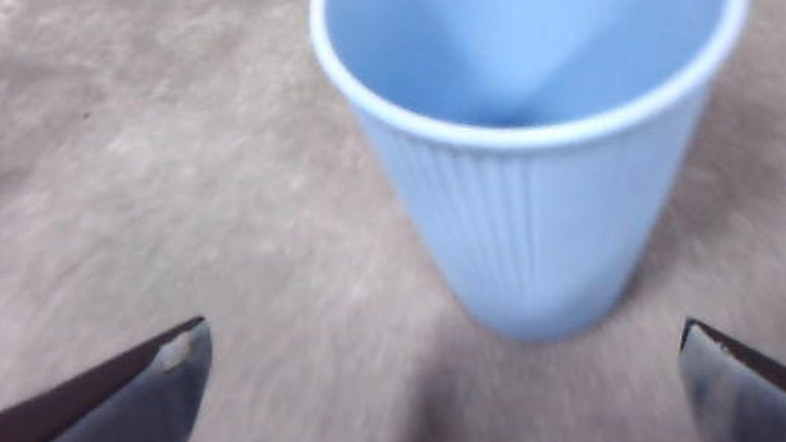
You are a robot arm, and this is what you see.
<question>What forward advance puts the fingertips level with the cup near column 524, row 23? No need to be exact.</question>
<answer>0.07 metres</answer>
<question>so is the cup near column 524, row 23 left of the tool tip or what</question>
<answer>No</answer>
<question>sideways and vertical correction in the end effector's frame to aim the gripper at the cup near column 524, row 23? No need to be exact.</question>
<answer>0.02 metres to the right; 0.05 metres up</answer>
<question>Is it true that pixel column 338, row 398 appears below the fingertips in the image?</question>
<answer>Yes</answer>
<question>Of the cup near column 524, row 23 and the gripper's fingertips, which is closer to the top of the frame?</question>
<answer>The cup near column 524, row 23</answer>
